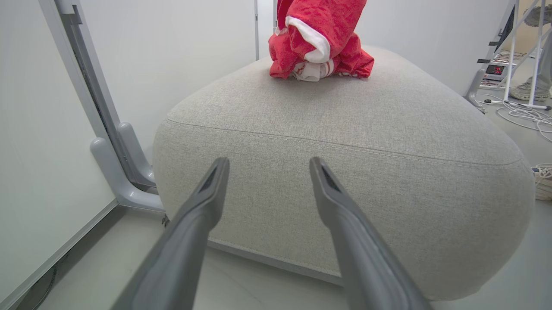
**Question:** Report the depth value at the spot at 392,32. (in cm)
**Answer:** 107.8 cm

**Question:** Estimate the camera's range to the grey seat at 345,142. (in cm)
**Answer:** 25.4 cm

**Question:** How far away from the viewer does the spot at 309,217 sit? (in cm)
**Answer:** 28.2 cm

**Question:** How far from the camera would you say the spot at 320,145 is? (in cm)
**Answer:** 25.9 cm

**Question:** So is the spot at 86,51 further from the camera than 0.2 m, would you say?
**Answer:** Yes

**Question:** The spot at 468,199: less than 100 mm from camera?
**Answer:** No

